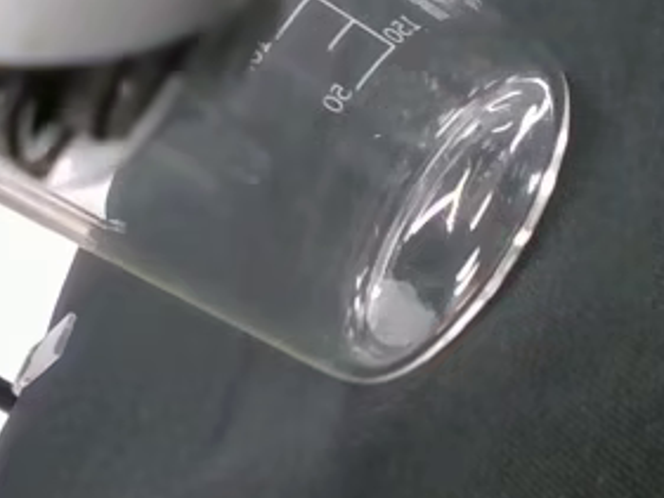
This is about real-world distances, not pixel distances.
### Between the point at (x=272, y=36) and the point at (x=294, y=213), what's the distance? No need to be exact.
approximately 30 millimeters

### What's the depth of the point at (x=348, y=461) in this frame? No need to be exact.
approximately 222 millimeters

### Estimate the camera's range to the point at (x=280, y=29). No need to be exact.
approximately 243 millimeters

